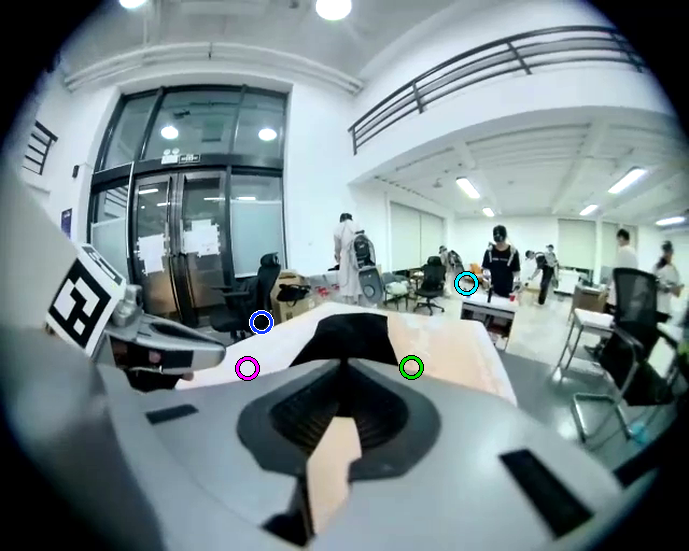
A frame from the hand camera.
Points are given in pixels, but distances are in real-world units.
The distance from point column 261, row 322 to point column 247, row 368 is 132.4 centimetres.
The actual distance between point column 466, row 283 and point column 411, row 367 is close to 635.5 centimetres.
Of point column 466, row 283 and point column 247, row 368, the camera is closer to point column 247, row 368.
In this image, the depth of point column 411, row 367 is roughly 33.8 centimetres.
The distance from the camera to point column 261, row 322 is 149.1 centimetres.
